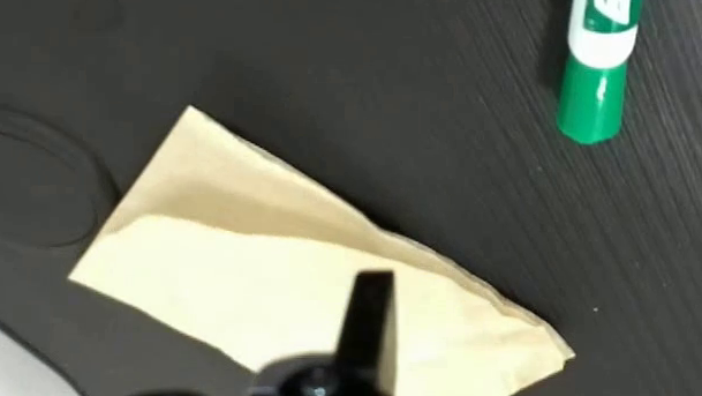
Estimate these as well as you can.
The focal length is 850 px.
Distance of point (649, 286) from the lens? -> Looking through the camera, point (649, 286) is about 11.5 inches away.
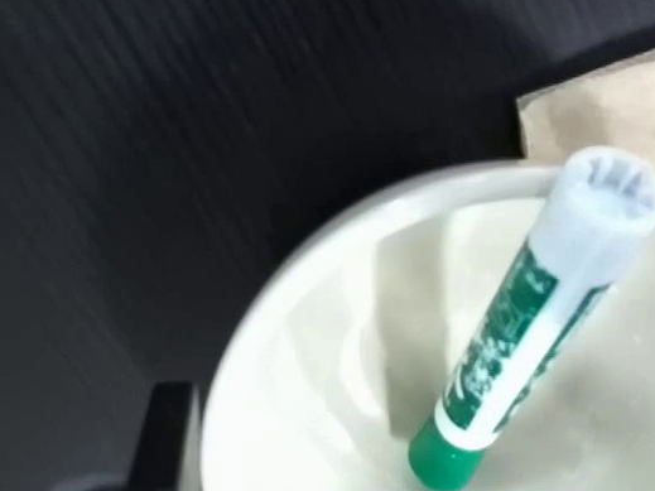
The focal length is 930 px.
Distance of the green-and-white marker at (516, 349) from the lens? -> Looking through the camera, the green-and-white marker at (516, 349) is about 7.3 inches away.
